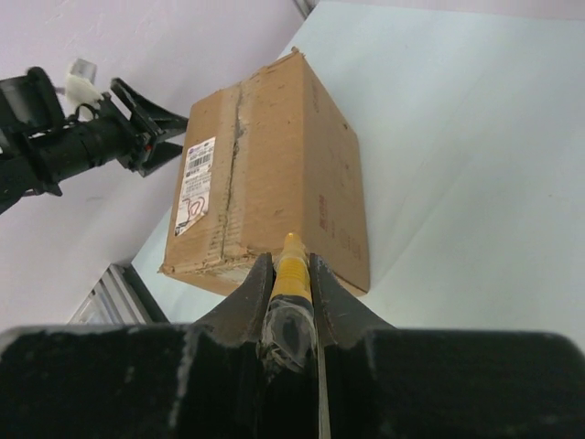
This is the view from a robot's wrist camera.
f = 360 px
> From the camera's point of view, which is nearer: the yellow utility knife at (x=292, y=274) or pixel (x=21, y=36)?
yellow utility knife at (x=292, y=274)
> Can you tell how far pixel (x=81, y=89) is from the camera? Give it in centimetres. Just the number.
48.5
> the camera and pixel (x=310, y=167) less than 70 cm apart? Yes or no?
yes
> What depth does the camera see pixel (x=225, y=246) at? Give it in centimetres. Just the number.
36.6
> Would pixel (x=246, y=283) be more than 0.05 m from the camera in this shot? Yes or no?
yes
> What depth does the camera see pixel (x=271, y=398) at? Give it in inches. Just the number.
2.9
